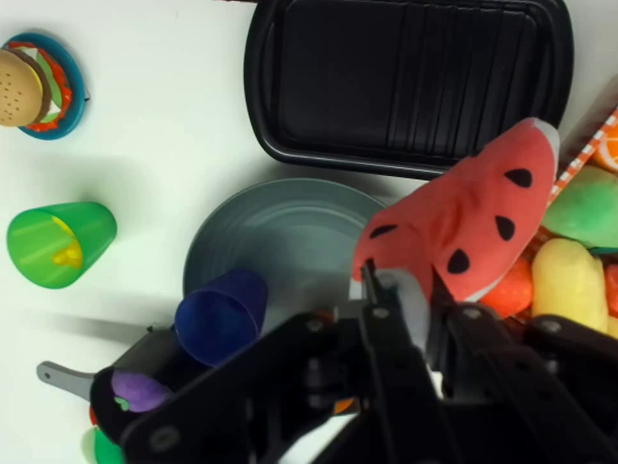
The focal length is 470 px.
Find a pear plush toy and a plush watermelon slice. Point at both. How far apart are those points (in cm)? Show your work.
Pear plush toy: pixel (595, 206), depth ≈ 35.1 cm
Plush watermelon slice: pixel (494, 206), depth ≈ 17.4 cm
Difference across the image ≈ 14.4 cm
Depth difference = 35.1 - 17.4 = 17.7 cm
Total distance = √(difference across the image² + depth difference²) = √(14.4² + 17.7²) = 22.8 cm
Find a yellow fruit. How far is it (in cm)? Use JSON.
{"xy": [569, 280], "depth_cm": 36.0}
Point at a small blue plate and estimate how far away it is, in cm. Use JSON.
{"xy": [76, 81], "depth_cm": 45.7}
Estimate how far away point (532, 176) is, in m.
0.18
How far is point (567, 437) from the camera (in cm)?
7.6
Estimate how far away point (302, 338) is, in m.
0.11
